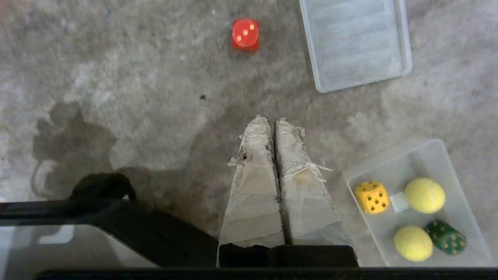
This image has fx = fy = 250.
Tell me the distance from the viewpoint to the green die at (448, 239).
47.2 cm
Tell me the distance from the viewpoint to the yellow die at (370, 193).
47.3 cm
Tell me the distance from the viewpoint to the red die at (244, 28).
43.7 cm
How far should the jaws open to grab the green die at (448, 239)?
4.7 cm
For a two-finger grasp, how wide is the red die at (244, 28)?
4.7 cm
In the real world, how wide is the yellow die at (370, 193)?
5.5 cm
